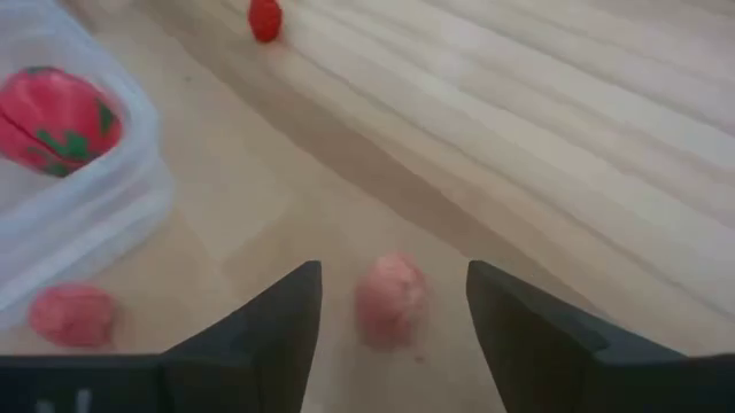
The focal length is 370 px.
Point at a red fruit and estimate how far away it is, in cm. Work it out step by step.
Pixel: (60, 122)
Edges: (36, 169), (75, 77)
Size in pixels = √((75 − 36)² + (169 − 77)²) = 100 px
Actual size ≈ 4.7 cm
Depth = focal length × actual size ÷ size in pixels = 370 × 4.7 ÷ 100 = 17.4 cm
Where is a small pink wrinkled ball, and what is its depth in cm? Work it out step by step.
Pixel: (72, 308)
Edges: (69, 346), (73, 284)
Size in pixels = √((73 − 69)² + (346 − 284)²) = 62 px
Actual size ≈ 2.2 cm
Depth = focal length × actual size ÷ size in pixels = 370 × 2.2 ÷ 62 = 13.1 cm
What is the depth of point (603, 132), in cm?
17.7
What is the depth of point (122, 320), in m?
0.148
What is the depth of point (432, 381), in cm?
12.4
